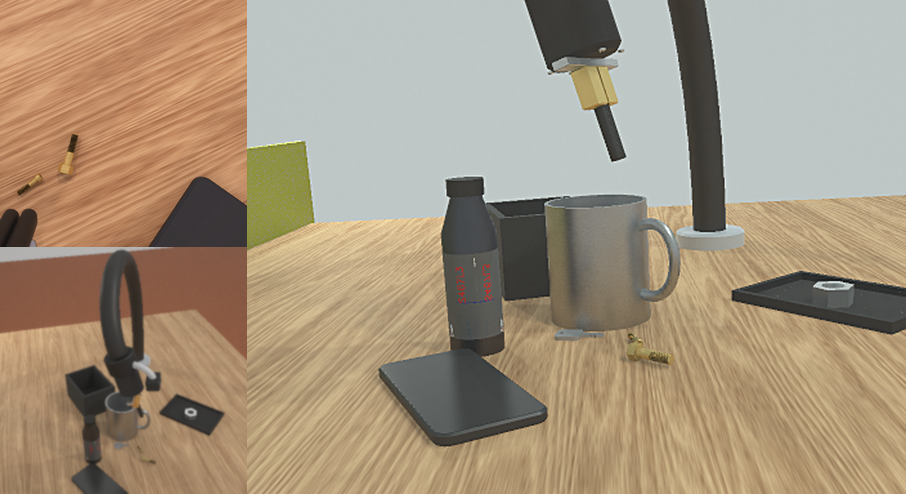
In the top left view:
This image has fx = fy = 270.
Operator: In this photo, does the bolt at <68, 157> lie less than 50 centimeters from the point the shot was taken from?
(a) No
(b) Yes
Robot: b
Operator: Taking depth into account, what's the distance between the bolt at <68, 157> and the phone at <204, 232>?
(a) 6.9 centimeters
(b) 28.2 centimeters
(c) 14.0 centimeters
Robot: c
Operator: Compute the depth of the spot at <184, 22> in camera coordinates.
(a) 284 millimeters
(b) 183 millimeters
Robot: a
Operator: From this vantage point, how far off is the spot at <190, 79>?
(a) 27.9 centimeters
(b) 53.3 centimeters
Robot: a
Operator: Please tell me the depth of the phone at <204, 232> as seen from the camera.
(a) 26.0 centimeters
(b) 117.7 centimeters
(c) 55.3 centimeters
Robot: a
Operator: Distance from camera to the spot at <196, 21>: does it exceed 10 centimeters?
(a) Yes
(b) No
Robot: a
